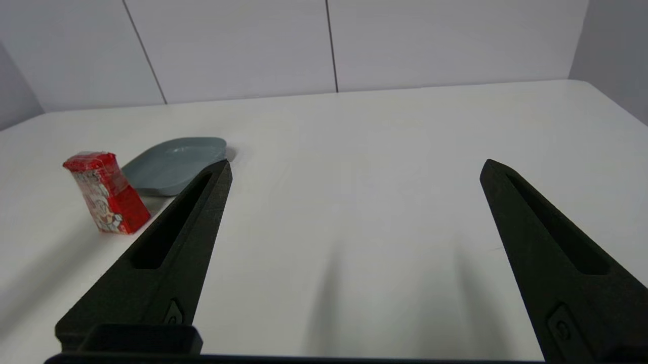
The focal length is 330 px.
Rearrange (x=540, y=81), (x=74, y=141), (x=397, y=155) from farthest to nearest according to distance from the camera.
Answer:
(x=74, y=141), (x=540, y=81), (x=397, y=155)

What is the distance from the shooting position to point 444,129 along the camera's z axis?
421 millimetres

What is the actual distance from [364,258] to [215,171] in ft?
0.55

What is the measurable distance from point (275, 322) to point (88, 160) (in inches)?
8.70

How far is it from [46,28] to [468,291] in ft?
3.04

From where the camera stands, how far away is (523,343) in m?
0.18

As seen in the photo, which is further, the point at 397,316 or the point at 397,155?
the point at 397,155

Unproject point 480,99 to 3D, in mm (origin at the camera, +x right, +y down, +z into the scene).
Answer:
(231, -123, 484)

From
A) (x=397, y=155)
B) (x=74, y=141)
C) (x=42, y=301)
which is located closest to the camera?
(x=42, y=301)

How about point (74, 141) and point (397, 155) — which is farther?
point (74, 141)

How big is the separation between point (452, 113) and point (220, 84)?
0.46 m

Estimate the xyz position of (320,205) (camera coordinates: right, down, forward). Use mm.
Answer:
(-4, 23, 325)

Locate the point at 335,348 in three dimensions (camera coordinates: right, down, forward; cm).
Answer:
(0.7, 10.1, 19.8)

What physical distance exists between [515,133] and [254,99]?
1.577 ft

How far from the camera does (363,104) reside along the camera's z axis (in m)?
0.54

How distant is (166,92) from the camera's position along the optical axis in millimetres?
716

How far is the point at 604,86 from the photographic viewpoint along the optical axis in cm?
44.4

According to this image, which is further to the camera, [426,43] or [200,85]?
[200,85]

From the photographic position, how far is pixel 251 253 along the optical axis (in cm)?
28.2

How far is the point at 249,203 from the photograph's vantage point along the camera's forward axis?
348mm

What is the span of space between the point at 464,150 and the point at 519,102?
16.2 cm

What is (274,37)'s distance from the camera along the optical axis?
597 millimetres

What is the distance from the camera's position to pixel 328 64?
1.978ft
